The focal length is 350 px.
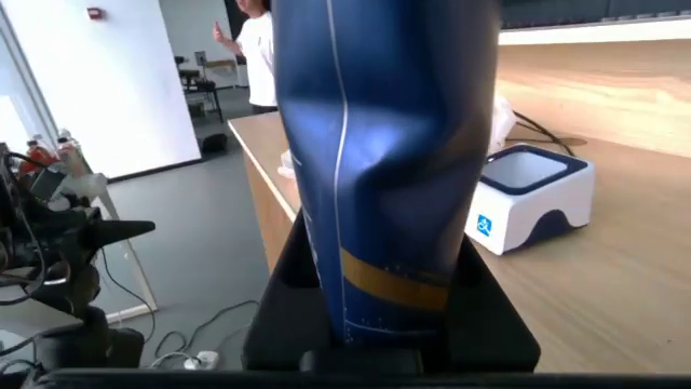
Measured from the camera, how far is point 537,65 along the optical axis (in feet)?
2.127

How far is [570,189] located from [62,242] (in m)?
0.560

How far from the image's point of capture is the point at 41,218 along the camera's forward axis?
0.436m

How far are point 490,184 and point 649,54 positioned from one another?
1.190ft

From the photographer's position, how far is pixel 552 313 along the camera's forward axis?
0.848ft

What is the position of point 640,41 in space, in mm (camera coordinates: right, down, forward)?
(402, -209, 485)

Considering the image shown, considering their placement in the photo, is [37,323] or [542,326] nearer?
[542,326]

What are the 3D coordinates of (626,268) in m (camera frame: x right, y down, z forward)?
(0.225, 0.058, 0.285)

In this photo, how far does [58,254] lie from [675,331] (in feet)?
1.941

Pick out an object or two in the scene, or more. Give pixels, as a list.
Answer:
- dark blue tube (377, 162)

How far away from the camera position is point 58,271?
1.419 ft

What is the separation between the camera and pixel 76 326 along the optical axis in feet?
1.506

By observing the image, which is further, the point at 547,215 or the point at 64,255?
the point at 64,255

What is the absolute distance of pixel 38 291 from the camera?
0.426 m

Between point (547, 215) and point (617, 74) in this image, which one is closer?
point (547, 215)

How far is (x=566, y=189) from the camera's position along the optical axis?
1.047 feet

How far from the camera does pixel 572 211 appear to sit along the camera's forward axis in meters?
0.331

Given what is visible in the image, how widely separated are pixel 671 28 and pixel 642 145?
18.7cm
